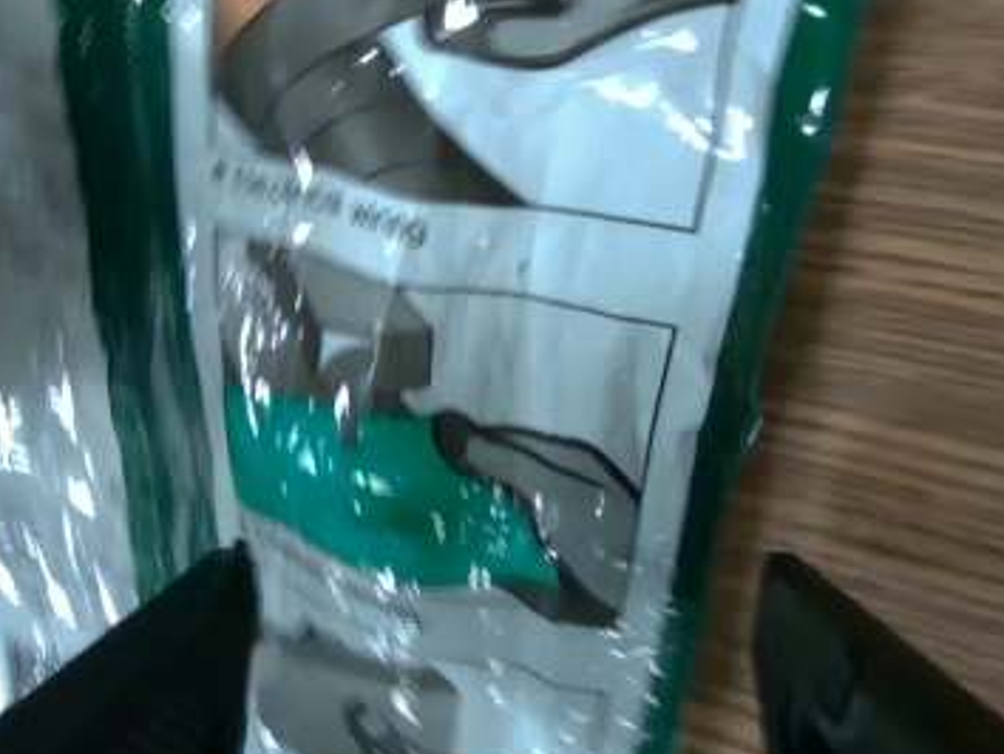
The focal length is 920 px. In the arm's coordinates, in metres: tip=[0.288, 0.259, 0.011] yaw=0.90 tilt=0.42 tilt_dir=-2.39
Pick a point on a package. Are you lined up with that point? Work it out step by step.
Package: pixel (353, 35)
Spot straight below the gripper: (532, 550)
Offset right in the picture ≈ -0.021 m
Offset up in the picture ≈ 0.054 m
Picture right, in the arm's axes = (cos(yaw), sin(yaw)) = (cos(0.90), sin(0.90)) = (0.622, 0.783)
Picture up, in the arm's axes = (-sin(yaw), cos(yaw)) = (-0.783, 0.622)
Move = offset right × picture right + offset up × picture up = -0.021 × (0.622, 0.783) + 0.054 × (-0.783, 0.622) = (-0.055, 0.017) m
Target = tip + move = (0.288, 0.259) + (-0.055, 0.017) = (0.233, 0.276) m
Distance to move = √((-0.055)² + 0.017²) = 0.058 m
Lined up (within 0.02 m)? 0.058 ≥ 0.02, so no
